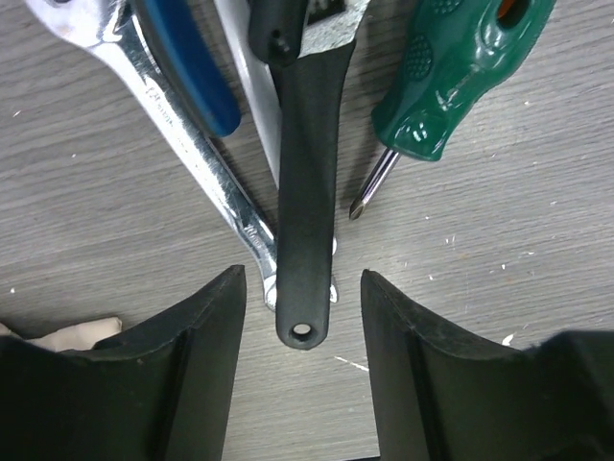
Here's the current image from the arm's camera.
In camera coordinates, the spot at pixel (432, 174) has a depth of 5.9 in.
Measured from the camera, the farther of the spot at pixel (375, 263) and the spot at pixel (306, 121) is the spot at pixel (375, 263).
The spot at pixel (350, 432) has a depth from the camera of 10.4 in.
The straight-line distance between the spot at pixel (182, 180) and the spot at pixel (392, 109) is 3.4 in.
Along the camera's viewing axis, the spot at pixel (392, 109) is 4.6 in out.
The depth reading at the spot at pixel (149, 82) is 4.9 in.
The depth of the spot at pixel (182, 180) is 5.9 in.
